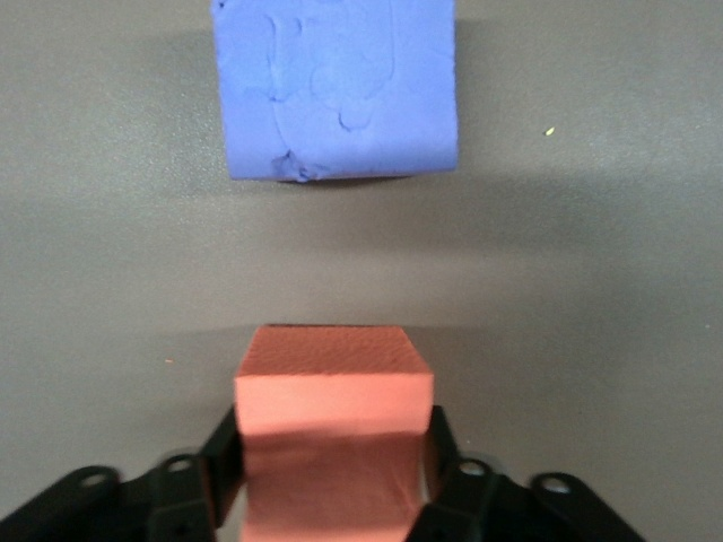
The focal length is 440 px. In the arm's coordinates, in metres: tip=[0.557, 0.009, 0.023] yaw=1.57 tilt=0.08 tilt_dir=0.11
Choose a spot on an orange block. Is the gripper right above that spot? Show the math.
Orange block: pixel (333, 390)
Spot straight below the gripper: (337, 441)
Offset right in the picture ≈ 0.001 m
Offset up in the picture ≈ 0.031 m
Picture right, in the arm's axes = (cos(yaw), sin(yaw)) = (cos(1.57), sin(1.57)) = (0.001, 1.000)
Picture up, in the arm's axes = (-sin(yaw), cos(yaw)) = (-1.000, 0.001)
Move = offset right × picture right + offset up × picture up = 0.001 × (0.001, 1.000) + 0.031 × (-1.000, 0.001) = (-0.031, 0.001) m
New position = tip + move = (0.557, 0.009) + (-0.031, 0.001) = (0.526, 0.010) m
Distance to move = √((-0.031)² + 0.001²) = 0.031 m
Lined up (within 0.02 m)? 0.031 ≥ 0.02, so no
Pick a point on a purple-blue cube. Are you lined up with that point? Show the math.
Purple-blue cube: pixel (340, 85)
Spot straight below the gripper: (337, 441)
Offset right in the picture ≈ 0.007 m
Offset up in the picture ≈ 0.118 m
Picture right, in the arm's axes = (cos(yaw), sin(yaw)) = (cos(1.57), sin(1.57)) = (0.001, 1.000)
Picture up, in the arm's axes = (-sin(yaw), cos(yaw)) = (-1.000, 0.001)
Move = offset right × picture right + offset up × picture up = 0.007 × (0.001, 1.000) + 0.118 × (-1.000, 0.001) = (-0.118, 0.007) m
New position = tip + move = (0.557, 0.009) + (-0.118, 0.007) = (0.439, 0.016) m
Distance to move = √((-0.118)² + 0.007²) = 0.118 m
Lined up (within 0.02 m)? 0.118 ≥ 0.02, so no
